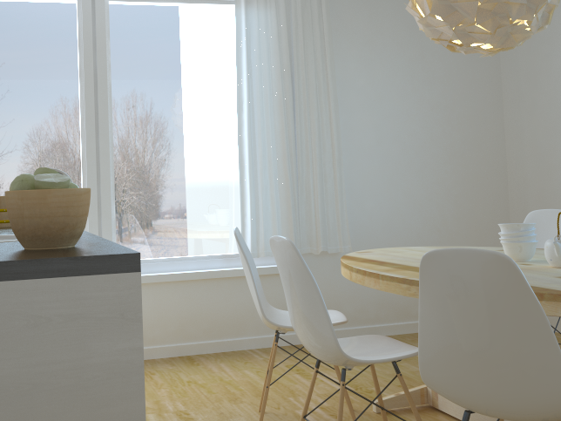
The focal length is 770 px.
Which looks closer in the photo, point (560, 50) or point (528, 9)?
point (528, 9)

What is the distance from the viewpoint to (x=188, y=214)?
5229 millimetres

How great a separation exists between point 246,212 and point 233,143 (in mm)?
502

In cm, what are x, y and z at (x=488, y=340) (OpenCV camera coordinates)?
(53, 33, 205)

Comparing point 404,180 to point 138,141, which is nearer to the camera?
point 138,141

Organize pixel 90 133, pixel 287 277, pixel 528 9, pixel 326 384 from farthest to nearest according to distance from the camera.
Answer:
pixel 90 133 > pixel 326 384 > pixel 528 9 > pixel 287 277

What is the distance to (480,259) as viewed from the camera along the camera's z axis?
6.56ft

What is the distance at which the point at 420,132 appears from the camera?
5.72 metres

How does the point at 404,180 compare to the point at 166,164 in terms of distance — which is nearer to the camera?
the point at 166,164

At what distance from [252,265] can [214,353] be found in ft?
5.33

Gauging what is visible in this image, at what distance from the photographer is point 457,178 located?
5830 millimetres

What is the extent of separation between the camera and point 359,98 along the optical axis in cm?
555

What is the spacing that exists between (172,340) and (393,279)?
98.0 inches

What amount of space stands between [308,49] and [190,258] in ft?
5.46

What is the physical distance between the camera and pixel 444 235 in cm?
579

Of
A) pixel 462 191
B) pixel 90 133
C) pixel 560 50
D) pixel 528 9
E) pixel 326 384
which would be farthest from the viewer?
pixel 462 191

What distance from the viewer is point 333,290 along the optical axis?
5.50 metres

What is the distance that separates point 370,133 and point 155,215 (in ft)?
5.43

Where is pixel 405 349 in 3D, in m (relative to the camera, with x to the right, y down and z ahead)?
(0.45, 0.50, 2.91)

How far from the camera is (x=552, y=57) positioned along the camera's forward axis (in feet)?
17.7

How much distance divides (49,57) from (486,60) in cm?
324

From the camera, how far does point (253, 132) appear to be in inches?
207

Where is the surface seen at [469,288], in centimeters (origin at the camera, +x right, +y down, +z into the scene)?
(48, 20, 204)
